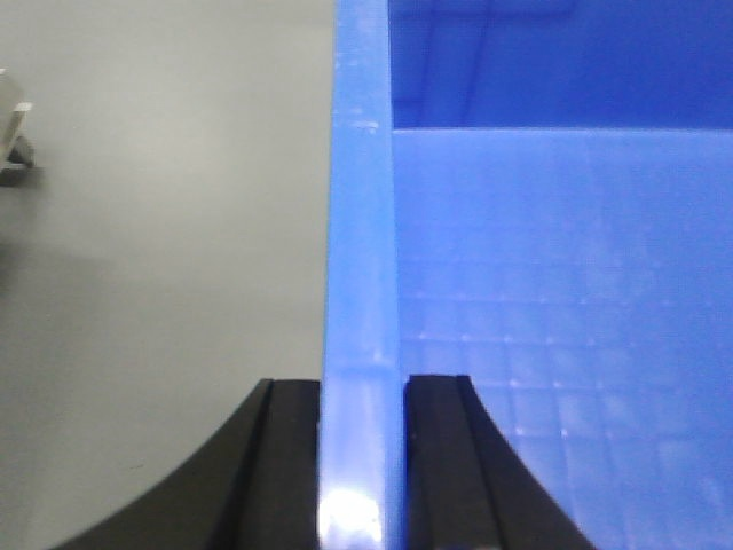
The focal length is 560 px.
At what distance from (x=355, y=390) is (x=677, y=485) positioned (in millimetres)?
213

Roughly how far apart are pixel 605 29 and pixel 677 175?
0.173 meters

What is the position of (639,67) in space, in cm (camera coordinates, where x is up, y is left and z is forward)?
(14.5, -22.8, 45.4)

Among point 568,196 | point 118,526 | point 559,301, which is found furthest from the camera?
point 568,196

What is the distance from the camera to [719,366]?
1.220 ft

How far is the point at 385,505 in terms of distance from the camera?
0.324 ft

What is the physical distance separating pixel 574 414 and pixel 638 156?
0.387m

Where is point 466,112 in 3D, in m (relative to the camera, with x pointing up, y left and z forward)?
(0.146, -0.122, 0.611)

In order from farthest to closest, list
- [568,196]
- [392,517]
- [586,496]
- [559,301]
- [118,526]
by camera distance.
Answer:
[568,196] > [559,301] > [586,496] > [392,517] > [118,526]

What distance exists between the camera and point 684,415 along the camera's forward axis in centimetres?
28.9

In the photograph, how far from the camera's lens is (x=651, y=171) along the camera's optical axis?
0.551 m

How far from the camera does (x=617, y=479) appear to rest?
0.790 ft

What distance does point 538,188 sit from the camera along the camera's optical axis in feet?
1.695

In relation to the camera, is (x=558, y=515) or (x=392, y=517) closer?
(x=558, y=515)

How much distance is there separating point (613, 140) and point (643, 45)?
0.362ft

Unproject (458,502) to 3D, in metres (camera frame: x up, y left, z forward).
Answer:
(-0.036, -0.015, 0.081)

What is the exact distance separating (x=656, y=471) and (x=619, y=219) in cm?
28.0

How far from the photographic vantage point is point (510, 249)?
46.2 cm

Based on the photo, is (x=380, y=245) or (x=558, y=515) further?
(x=380, y=245)

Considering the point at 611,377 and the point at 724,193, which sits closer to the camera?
the point at 611,377

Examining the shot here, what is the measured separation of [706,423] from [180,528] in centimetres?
32.5

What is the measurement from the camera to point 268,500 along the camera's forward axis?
8.5 cm

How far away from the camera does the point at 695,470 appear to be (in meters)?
0.272
